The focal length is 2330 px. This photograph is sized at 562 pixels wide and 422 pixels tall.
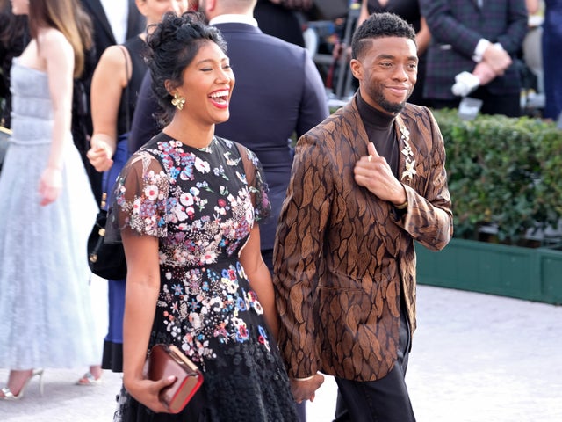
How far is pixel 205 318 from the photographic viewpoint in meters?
7.23

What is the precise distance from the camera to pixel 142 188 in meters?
7.12

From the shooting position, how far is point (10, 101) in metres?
16.2

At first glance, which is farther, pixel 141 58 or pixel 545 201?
pixel 545 201

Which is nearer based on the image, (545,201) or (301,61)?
(301,61)

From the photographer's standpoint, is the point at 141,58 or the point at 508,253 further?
the point at 508,253

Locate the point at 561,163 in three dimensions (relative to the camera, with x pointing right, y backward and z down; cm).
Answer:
(184, -1531, -31)

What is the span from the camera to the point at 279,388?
7420 mm

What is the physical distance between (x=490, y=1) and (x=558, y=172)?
114 inches

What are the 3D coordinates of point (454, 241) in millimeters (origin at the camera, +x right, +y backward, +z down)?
(1228, -16493, 215)

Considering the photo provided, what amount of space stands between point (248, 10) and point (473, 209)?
22.1 feet

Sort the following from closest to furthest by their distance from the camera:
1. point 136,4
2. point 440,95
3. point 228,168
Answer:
point 228,168 < point 136,4 < point 440,95

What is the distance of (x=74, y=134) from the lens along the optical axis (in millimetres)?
14477

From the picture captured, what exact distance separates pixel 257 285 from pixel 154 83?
0.76 m

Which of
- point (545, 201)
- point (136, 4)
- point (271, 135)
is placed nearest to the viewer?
point (271, 135)

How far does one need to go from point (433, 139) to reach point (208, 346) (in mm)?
1375

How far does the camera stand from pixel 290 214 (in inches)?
301

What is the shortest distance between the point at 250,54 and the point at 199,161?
245cm

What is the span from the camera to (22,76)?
12126mm

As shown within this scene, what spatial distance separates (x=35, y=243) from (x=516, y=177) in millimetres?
4838

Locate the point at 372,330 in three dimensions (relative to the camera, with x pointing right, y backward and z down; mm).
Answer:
(302, -7679, 392)

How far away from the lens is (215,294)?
7275mm

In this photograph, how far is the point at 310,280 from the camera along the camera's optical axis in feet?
25.0
